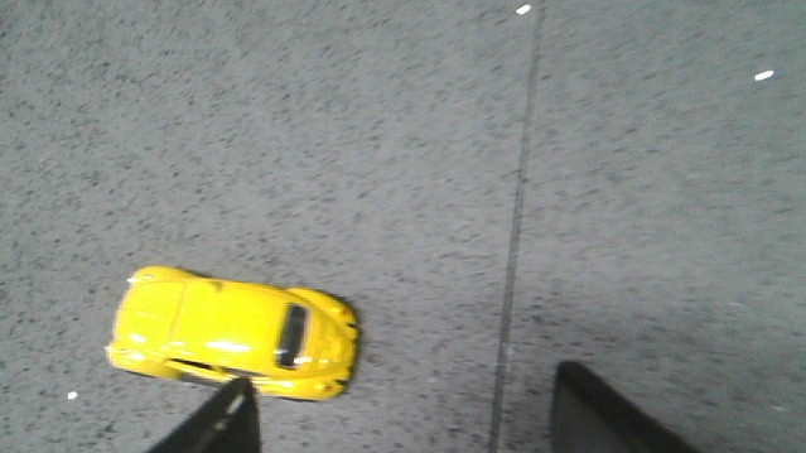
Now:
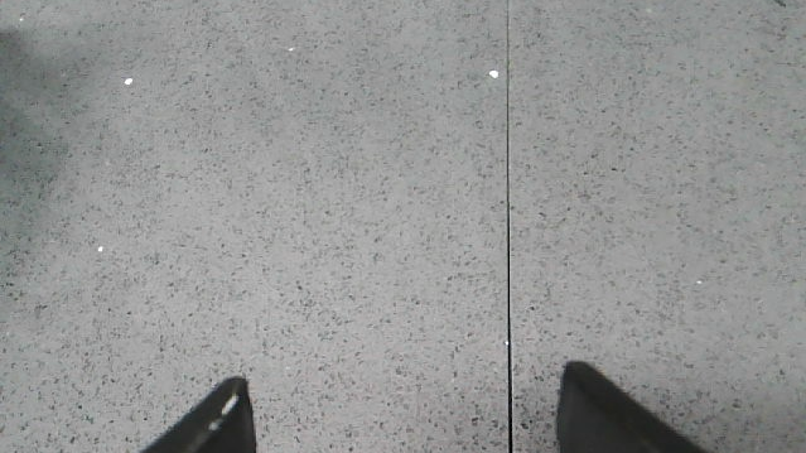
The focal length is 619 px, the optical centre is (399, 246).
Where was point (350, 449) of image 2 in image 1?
[303, 444]
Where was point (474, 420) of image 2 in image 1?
[453, 431]
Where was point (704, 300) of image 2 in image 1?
[735, 324]
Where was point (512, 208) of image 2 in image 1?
[526, 181]
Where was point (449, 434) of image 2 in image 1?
[422, 443]
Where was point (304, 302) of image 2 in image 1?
[267, 259]
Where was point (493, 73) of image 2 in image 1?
[523, 10]
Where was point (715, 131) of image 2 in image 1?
[775, 122]
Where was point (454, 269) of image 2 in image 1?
[449, 245]
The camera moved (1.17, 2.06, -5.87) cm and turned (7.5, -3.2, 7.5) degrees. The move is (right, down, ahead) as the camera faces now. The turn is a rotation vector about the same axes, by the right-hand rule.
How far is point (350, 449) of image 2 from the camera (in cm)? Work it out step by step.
In image 1: (303, 444)
Lens distortion: small
With the camera's turn undone = (303, 444) rotated by (-7.5, 3.2, -7.5) degrees = (367, 545)
Shift in y = 545 - 449 = 96 px
Pixels from centre = 545 - 246 = 299 px
Depth = (focal length × move down - pixels from centre × move ahead) / shift = (619 × 2.06 - 299 × (-5.87)) / 96 = (1275.14 - (-1755.13)) / 96 = 3030.27 / 96 = 31.6 cm
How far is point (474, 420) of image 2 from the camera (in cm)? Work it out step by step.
In image 1: (453, 431)
Lens distortion: small
With the camera's turn undone = (453, 431) rotated by (-7.5, 3.2, -7.5) degrees = (522, 513)
Shift in y = 513 - 420 = 93 px
Pixels from centre = 513 - 246 = 267 px
Depth = (focal length × move down - pixels from centre × move ahead) / shift = (619 × 2.06 - 267 × (-5.87)) / 93 = (1275.14 - (-1567.29)) / 93 = 2842.43 / 93 = 30.6 cm
